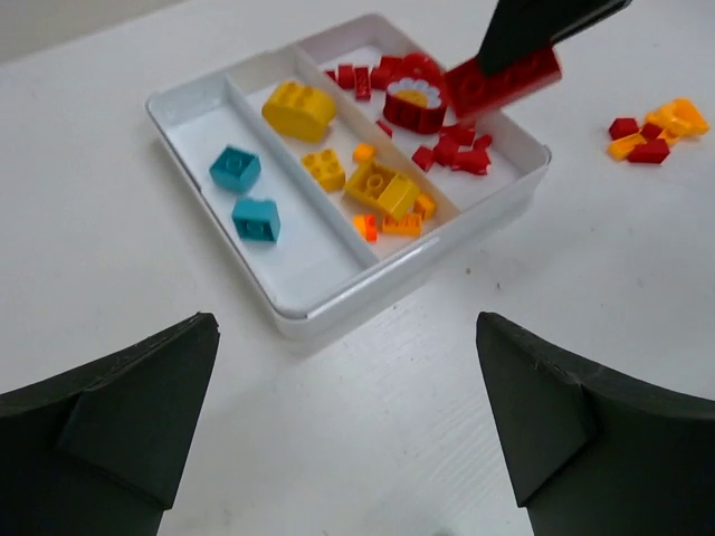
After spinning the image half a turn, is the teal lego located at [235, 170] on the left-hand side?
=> no
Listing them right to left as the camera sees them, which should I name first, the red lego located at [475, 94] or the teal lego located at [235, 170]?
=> the red lego
